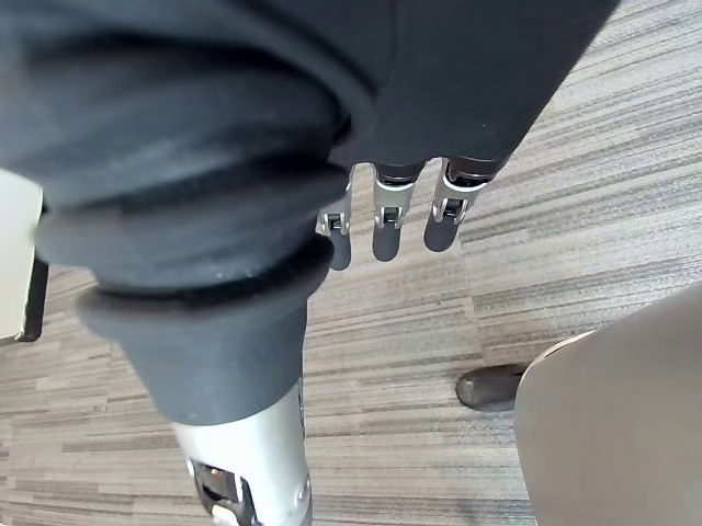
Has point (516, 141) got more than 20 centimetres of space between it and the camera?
no
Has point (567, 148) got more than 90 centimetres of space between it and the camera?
no
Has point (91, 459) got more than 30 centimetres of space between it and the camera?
yes
